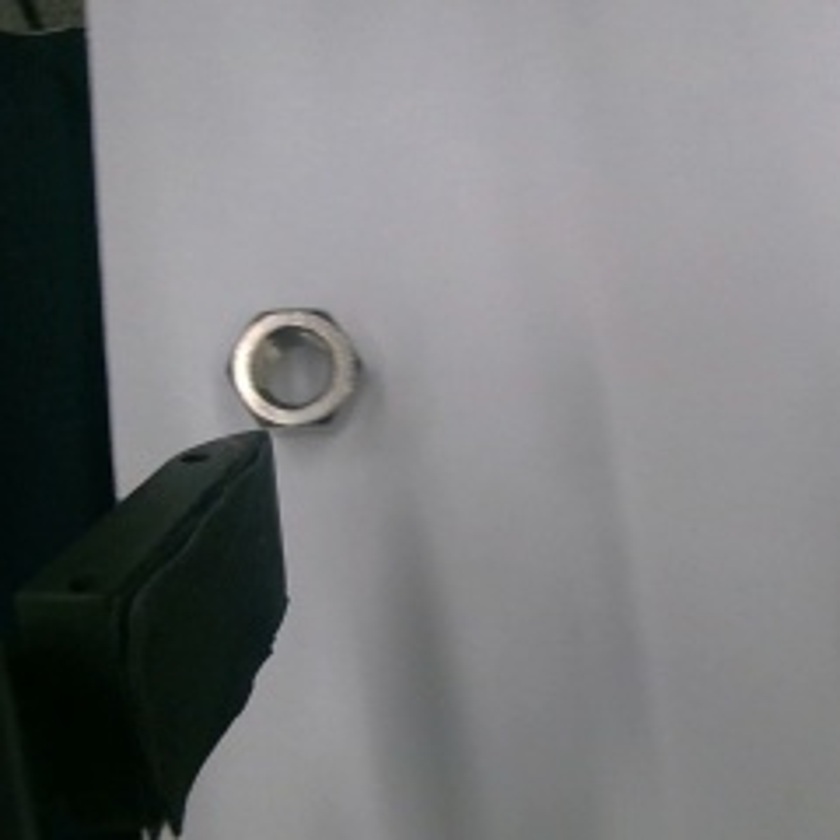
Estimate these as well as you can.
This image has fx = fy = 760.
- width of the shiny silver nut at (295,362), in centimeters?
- 2.3 centimeters
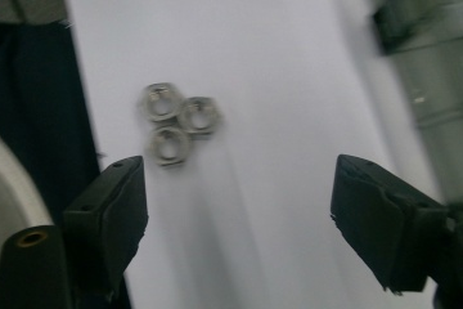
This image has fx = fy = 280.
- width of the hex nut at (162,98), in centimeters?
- 2.2 centimeters
